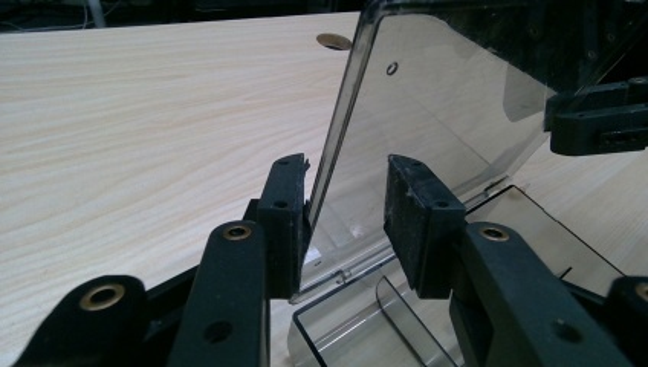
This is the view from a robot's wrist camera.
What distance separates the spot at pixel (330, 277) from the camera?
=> 15.8 centimeters
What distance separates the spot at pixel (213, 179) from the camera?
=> 24.4 centimeters
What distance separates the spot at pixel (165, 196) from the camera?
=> 22.6 centimeters
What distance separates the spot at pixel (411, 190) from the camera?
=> 8.6 centimeters
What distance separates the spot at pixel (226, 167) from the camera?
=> 25.5 centimeters
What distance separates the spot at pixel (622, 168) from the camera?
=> 35.8 centimeters
